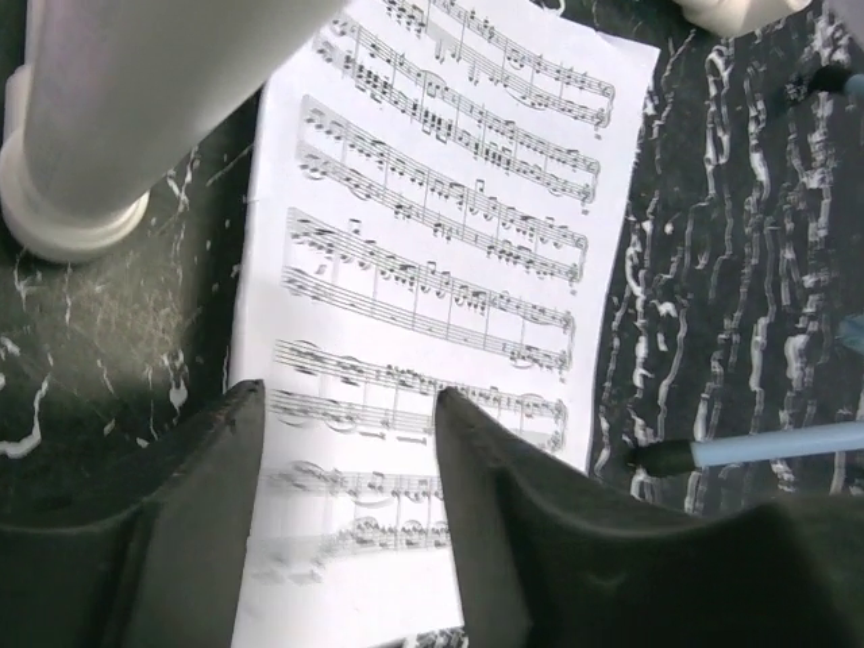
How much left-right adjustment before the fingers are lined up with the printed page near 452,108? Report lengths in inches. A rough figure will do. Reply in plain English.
The side-to-side move that centers the gripper on the printed page near 452,108 is 2 in to the right.
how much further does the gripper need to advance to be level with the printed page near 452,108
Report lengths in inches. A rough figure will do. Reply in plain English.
The axial distance from the jaws to the printed page near 452,108 is 6 in.
